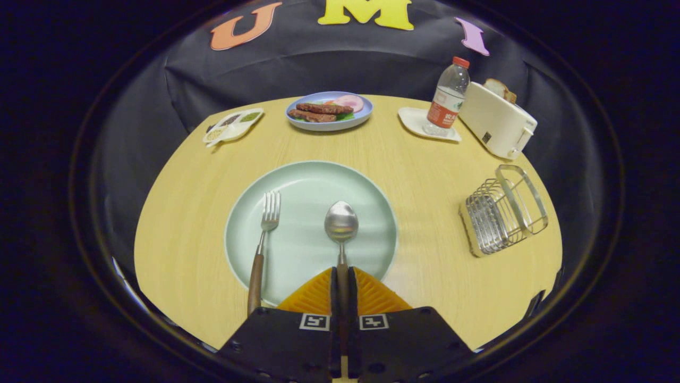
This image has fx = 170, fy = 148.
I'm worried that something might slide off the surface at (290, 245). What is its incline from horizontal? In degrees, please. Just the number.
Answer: 2
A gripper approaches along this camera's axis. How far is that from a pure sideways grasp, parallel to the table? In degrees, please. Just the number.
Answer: 58
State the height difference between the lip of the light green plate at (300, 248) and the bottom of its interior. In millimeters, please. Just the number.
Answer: 24
